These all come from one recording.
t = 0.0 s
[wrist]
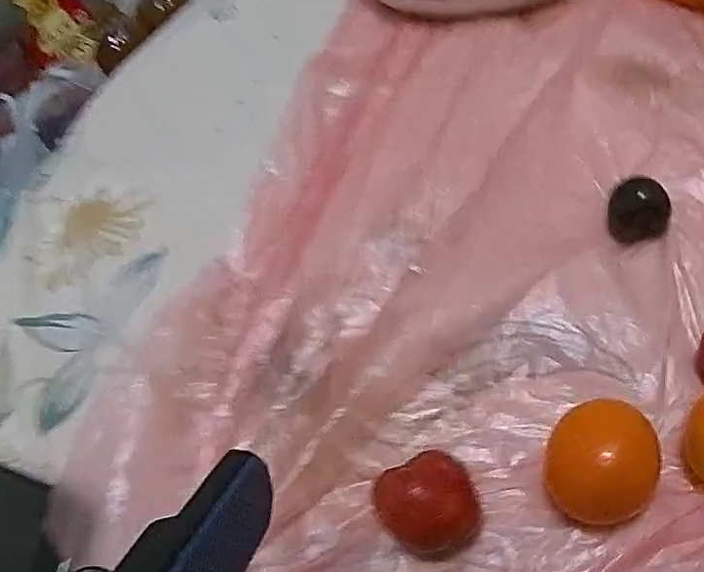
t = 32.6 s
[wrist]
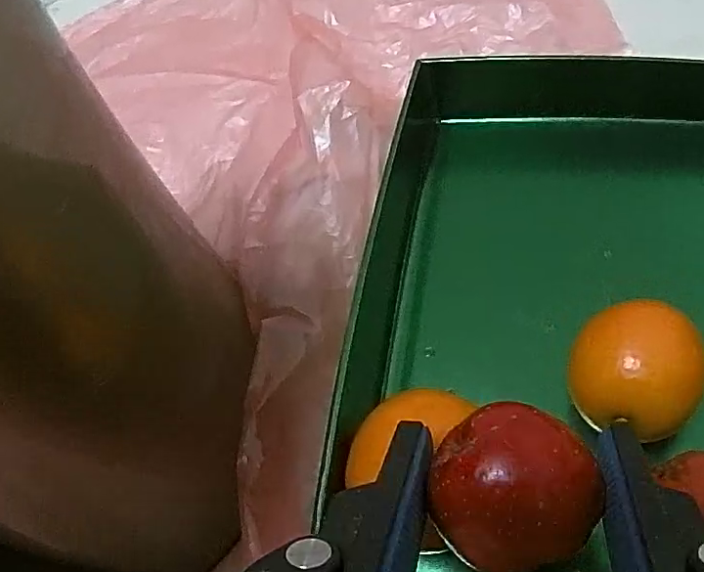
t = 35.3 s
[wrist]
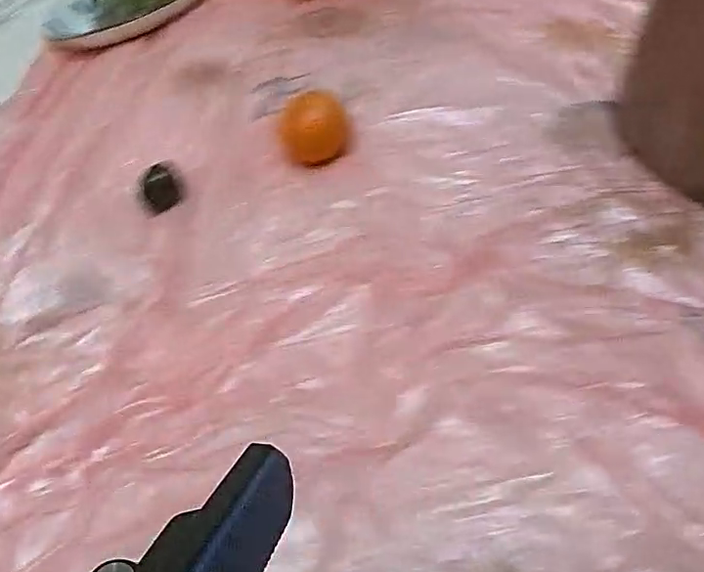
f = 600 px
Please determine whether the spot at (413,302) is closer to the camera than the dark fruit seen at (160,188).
yes
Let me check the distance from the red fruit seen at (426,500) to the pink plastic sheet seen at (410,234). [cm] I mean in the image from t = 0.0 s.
12 centimeters
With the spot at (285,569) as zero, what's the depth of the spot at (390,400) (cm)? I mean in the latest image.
4 centimeters
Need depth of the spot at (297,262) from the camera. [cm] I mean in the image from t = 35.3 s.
31 centimeters
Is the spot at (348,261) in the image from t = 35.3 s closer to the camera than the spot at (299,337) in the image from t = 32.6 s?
no
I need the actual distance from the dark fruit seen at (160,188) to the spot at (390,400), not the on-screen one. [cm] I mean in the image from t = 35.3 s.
19 centimeters
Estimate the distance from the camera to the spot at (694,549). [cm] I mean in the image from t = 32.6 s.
7 centimeters
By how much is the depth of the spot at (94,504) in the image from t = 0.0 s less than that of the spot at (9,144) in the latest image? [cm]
21 centimeters
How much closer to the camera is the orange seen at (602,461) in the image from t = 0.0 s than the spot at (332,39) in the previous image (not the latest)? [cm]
11 centimeters
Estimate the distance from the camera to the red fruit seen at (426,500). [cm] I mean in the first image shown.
17 centimeters
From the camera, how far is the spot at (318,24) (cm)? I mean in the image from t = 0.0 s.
44 centimeters
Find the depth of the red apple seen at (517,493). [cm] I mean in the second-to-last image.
9 centimeters
